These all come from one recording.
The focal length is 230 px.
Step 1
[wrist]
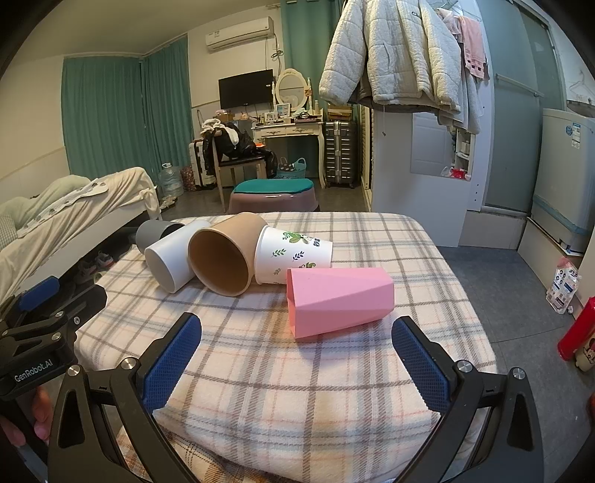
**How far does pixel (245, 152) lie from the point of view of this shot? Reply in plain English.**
It's roughly 68.6 inches from the lens.

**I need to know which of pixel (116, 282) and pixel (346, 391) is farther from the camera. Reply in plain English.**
Looks like pixel (116, 282).

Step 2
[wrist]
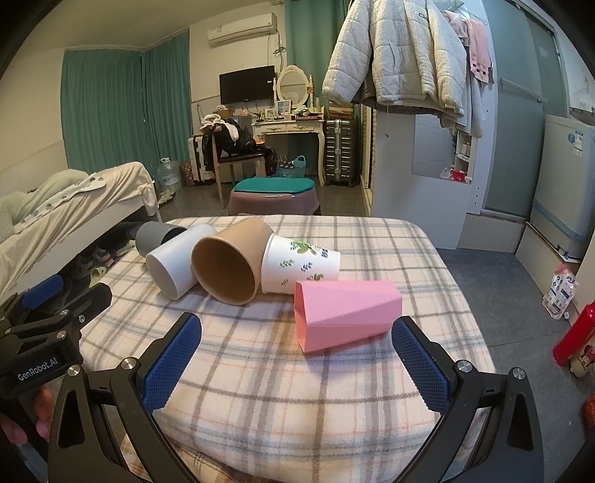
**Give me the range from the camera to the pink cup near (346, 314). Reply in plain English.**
Its depth is about 7.1 inches.

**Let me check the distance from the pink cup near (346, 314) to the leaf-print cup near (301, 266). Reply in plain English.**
roughly 2.9 inches

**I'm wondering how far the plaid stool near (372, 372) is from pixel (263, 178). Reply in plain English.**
About 33.9 inches, straight-line.

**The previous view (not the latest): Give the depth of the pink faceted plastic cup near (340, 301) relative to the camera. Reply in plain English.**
The depth is 7.2 inches.

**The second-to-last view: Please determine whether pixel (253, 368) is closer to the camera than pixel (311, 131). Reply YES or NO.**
YES.

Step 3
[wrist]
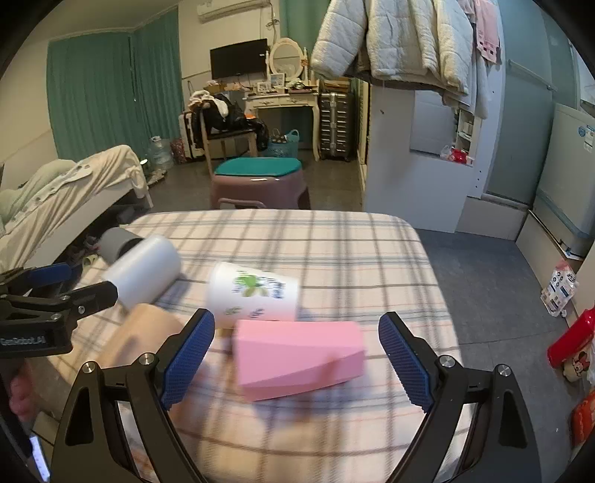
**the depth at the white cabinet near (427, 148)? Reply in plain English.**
About 38.2 inches from the camera.

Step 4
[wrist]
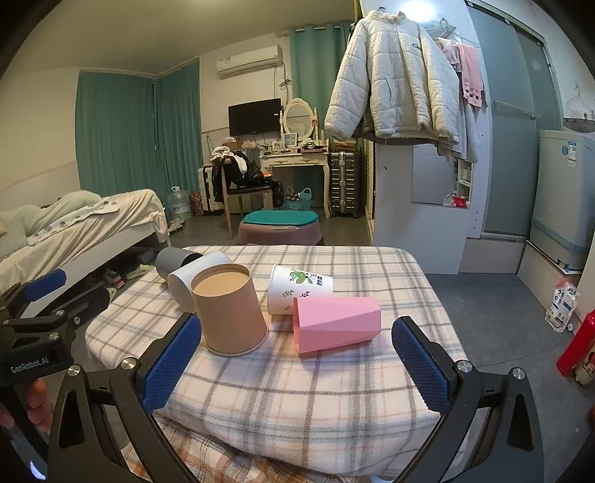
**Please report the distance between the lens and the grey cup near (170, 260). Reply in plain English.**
About 14.5 inches.

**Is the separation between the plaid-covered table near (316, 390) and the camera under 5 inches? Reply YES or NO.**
NO.

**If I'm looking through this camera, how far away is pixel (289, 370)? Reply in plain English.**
8.9 inches.

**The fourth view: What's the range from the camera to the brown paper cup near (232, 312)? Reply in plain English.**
Estimated at 9.1 inches.

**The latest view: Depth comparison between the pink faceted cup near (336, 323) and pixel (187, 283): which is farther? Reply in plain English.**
Probably pixel (187, 283).

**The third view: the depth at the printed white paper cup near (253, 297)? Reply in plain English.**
Somewhere near 7.5 inches.

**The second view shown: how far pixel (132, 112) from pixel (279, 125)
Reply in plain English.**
They're about 98.5 inches apart.

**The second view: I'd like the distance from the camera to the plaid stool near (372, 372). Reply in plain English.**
The plaid stool near (372, 372) sits about 7.1 inches away.

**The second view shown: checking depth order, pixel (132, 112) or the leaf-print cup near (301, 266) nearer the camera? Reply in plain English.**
Should be the leaf-print cup near (301, 266).

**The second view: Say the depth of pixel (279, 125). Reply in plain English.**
Somewhere near 82.8 inches.

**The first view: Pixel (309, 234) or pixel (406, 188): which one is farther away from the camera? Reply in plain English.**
Farther: pixel (406, 188)

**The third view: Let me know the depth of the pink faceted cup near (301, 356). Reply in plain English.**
Its depth is about 5.8 inches.

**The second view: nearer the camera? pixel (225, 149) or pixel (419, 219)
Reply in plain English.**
Going with pixel (419, 219).

